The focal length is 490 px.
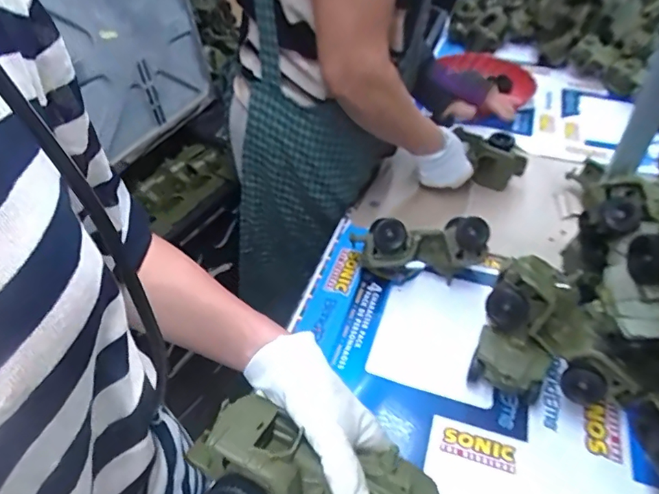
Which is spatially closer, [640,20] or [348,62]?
[348,62]

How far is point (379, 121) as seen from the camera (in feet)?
2.148

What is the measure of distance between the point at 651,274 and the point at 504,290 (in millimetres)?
136

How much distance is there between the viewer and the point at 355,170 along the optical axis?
756mm

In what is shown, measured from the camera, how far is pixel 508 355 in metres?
0.542

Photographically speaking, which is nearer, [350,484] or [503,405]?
[350,484]

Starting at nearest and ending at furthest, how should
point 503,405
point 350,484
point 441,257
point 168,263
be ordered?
point 350,484 → point 168,263 → point 503,405 → point 441,257

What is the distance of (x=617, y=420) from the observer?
54.2 cm

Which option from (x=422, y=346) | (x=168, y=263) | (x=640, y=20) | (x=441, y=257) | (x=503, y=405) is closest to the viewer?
(x=168, y=263)

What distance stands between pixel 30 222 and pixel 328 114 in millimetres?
527

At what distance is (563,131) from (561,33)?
28.8cm

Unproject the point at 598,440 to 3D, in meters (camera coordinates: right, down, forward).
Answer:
(0.297, 0.213, 0.540)

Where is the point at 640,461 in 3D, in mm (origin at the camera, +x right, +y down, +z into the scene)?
(331, 228, 522)

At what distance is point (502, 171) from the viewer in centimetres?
83.8

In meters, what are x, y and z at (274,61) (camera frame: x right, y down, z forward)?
(-0.072, -0.245, 0.647)

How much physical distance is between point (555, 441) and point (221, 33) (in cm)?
137.9

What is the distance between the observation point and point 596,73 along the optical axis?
3.736 ft

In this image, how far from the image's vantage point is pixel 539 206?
831 mm

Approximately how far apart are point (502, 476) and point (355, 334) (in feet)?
0.760

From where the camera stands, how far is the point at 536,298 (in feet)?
1.725

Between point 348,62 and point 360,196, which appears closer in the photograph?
point 348,62

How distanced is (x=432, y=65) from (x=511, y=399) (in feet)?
1.748

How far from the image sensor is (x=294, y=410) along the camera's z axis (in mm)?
373
